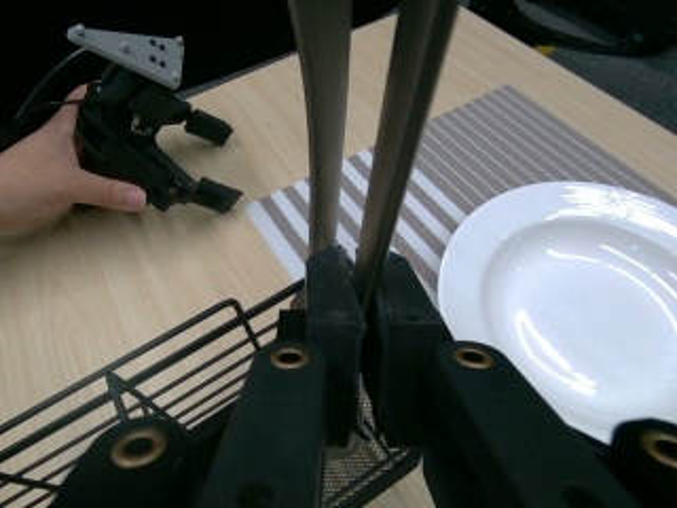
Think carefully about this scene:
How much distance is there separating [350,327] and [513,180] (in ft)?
1.205

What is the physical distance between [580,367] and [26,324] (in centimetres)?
39.1

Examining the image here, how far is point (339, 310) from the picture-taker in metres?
0.079

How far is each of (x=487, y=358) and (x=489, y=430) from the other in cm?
1.6

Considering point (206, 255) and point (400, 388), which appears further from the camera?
point (206, 255)

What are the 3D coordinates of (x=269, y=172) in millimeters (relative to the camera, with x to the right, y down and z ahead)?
(-63, -74, 417)

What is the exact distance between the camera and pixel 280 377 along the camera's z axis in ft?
0.213

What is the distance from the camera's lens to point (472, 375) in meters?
0.067

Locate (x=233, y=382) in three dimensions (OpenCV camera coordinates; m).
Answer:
(-0.069, 0.084, 0.297)

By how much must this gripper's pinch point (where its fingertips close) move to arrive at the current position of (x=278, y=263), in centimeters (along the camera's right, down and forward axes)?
(-5.0, 0.1, 24.8)

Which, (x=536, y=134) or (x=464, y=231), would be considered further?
(x=536, y=134)

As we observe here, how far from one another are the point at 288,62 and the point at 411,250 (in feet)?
0.922

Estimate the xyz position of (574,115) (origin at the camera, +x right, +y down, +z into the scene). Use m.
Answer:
(0.225, -0.133, 0.452)

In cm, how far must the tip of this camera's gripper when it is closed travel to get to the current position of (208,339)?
9.8

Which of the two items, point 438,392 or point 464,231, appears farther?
point 464,231

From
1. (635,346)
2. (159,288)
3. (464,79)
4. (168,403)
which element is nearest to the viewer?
(168,403)

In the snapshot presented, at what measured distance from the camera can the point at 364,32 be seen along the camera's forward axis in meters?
0.539

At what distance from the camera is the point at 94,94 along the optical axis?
0.317 metres

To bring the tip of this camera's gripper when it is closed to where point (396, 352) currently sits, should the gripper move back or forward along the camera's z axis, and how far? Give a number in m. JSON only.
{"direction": "back", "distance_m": 0.037}

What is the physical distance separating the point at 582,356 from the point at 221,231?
279mm

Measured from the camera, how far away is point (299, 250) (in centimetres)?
36.7

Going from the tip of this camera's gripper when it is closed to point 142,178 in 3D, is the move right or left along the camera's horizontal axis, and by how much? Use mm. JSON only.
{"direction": "left", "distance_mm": 146}

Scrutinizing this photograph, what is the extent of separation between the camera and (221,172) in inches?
16.49

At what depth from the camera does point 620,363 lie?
304mm

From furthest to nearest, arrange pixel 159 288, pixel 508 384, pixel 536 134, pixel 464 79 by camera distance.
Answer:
pixel 464 79 → pixel 536 134 → pixel 159 288 → pixel 508 384

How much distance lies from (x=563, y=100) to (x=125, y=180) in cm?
41.3

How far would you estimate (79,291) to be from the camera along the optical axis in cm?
34.7
